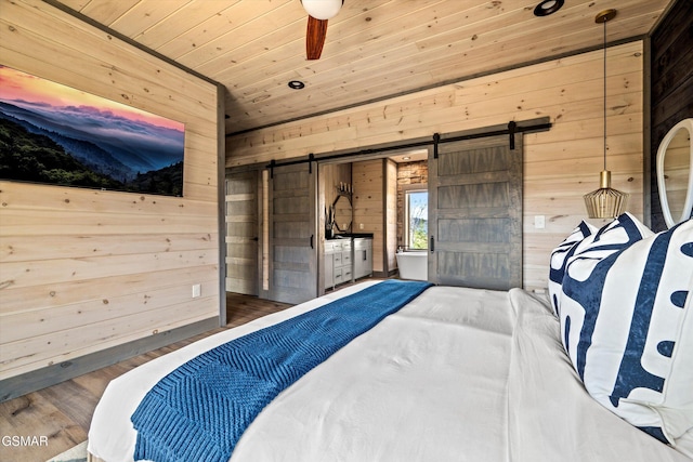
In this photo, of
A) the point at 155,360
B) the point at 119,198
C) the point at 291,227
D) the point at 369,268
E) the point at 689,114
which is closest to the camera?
the point at 155,360

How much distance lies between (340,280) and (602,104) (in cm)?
400

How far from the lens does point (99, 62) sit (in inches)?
91.5

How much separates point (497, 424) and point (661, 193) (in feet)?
7.95

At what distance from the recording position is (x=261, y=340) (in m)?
1.13

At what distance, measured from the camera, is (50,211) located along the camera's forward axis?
2.05m

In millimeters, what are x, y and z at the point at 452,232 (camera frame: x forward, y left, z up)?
(3143, -1141, -12)

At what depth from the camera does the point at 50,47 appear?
208 cm

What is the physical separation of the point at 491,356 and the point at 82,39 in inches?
134

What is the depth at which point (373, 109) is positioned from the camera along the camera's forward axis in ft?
11.9

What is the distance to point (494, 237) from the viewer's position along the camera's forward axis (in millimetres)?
2934

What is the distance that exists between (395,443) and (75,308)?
2.64 metres

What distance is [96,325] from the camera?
7.50 ft

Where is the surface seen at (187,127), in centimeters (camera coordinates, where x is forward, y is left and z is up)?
(295, 161, 105)

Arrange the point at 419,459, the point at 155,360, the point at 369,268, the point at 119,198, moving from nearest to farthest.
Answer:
the point at 419,459 → the point at 155,360 → the point at 119,198 → the point at 369,268

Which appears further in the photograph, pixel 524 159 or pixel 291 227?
pixel 291 227

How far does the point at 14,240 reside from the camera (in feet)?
6.24

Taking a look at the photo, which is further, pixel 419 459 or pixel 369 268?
pixel 369 268

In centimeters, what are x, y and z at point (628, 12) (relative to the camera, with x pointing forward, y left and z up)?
(215, -209, 162)

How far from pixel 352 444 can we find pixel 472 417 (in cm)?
29

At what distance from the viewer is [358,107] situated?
3.70 metres

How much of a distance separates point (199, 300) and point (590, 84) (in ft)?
13.9

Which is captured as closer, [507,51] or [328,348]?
[328,348]
